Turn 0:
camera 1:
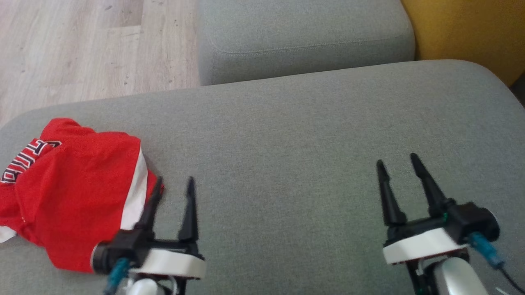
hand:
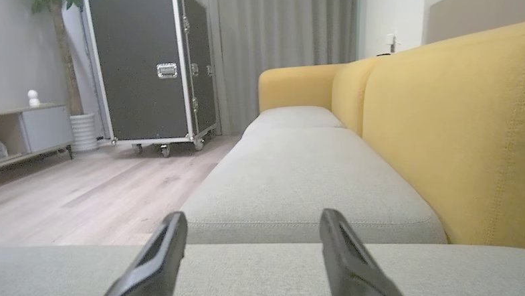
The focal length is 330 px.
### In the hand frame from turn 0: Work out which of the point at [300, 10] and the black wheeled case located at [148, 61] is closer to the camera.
the black wheeled case located at [148, 61]

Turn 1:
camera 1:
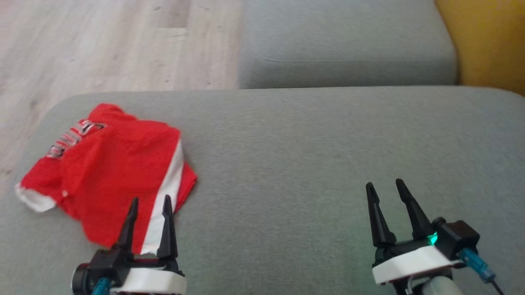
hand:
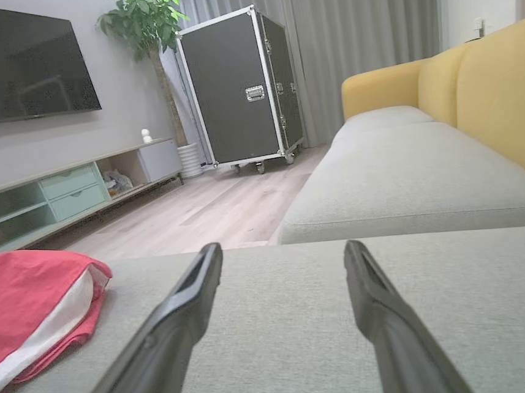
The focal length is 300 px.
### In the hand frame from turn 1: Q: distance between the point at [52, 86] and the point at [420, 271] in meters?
2.85 meters

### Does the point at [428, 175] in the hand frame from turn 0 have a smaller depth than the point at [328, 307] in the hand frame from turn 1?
no

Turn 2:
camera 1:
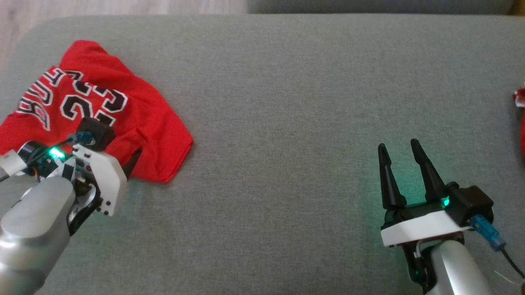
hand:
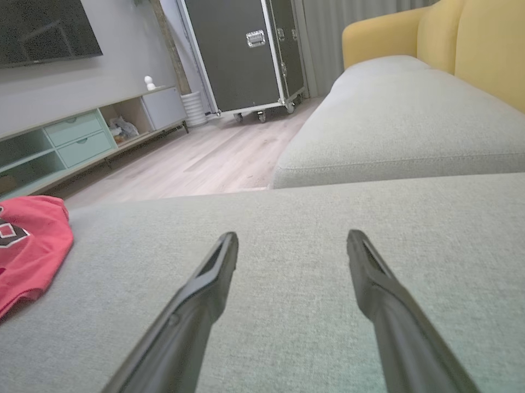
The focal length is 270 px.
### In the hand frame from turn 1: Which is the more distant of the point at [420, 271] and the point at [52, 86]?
the point at [52, 86]

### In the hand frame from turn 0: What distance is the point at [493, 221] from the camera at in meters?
0.56 meters

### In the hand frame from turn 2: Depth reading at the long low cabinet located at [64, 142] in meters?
1.94 meters

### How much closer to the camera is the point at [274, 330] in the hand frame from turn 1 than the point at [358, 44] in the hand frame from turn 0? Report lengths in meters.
3.23 meters

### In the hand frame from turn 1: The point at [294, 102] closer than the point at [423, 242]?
no

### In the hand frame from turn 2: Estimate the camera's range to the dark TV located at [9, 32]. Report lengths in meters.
1.91 meters

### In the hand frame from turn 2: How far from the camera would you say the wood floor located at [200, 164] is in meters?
1.92 meters

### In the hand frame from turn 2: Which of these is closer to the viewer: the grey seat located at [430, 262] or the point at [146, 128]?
the grey seat located at [430, 262]

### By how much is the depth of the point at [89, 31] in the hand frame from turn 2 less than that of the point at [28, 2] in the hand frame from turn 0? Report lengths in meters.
0.56 meters

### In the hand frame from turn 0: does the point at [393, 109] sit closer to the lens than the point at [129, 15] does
yes

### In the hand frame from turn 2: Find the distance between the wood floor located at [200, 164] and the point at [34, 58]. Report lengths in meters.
1.41 meters

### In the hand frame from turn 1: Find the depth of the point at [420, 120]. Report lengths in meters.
1.54 meters

